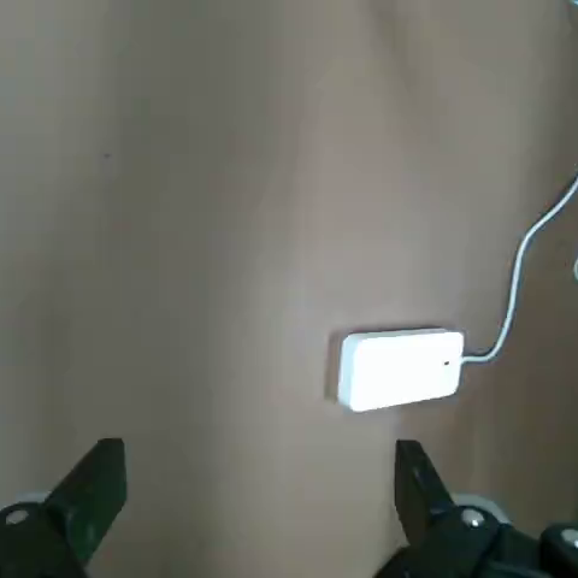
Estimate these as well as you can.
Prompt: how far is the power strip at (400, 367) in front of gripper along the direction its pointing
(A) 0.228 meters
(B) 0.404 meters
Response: (B)

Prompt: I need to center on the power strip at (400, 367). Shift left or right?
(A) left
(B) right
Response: (B)

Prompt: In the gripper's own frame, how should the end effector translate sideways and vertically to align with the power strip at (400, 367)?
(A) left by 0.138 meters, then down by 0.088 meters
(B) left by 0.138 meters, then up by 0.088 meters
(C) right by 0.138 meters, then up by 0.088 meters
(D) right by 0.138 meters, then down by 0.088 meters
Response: (D)

